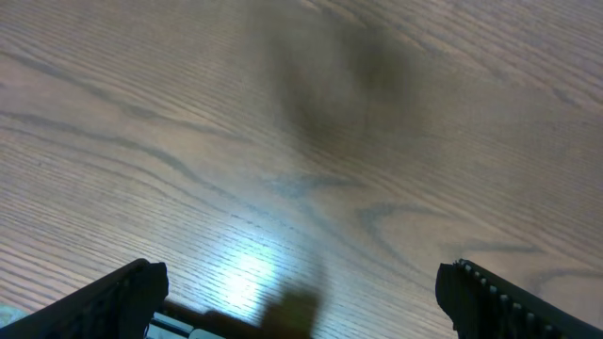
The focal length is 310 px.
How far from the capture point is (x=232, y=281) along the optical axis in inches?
13.51

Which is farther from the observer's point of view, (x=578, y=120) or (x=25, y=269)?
(x=578, y=120)

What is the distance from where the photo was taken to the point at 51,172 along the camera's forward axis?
13.78 inches

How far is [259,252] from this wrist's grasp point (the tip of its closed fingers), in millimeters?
263

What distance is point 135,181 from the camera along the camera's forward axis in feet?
1.150

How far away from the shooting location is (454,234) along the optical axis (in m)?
0.352

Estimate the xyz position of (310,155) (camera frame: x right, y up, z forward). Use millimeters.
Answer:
(7, 16, 357)

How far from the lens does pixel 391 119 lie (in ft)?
1.190

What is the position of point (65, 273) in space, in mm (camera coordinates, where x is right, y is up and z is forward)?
(-268, -117, 341)

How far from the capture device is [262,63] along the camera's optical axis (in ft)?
1.200

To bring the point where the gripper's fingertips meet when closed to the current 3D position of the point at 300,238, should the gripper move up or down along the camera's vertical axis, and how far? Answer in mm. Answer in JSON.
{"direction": "down", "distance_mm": 45}

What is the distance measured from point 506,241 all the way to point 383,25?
29.4cm

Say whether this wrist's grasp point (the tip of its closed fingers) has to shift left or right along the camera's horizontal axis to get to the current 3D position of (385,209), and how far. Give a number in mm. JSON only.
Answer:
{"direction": "right", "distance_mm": 95}

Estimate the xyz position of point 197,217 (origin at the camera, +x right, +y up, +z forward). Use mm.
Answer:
(-121, -55, 348)

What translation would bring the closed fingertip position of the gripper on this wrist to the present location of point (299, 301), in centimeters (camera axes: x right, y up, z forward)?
(-0.5, -11.4, 24.7)

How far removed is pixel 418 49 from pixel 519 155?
0.175 m

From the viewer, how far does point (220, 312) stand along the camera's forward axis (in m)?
0.340

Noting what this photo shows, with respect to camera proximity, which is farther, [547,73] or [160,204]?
[547,73]

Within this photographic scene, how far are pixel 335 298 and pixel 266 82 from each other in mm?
262

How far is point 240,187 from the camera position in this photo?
13.86 inches

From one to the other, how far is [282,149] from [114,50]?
0.771 ft

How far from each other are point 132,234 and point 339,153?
0.254 m

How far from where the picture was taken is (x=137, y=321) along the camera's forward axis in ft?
0.268

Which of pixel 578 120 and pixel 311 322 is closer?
pixel 311 322

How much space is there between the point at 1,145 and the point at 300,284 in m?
0.381
